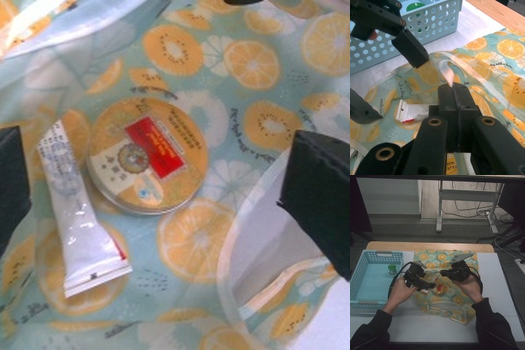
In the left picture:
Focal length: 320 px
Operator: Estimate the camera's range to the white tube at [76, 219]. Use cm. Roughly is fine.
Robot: The distance from the camera to the white tube at [76, 219] is 16 centimetres.
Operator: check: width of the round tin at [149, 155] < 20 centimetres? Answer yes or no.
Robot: yes
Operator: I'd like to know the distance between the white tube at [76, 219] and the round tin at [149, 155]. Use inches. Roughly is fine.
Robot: The white tube at [76, 219] and the round tin at [149, 155] are 2 inches apart.
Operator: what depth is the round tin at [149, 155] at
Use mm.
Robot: In this image, the depth of the round tin at [149, 155] is roughly 179 millimetres.
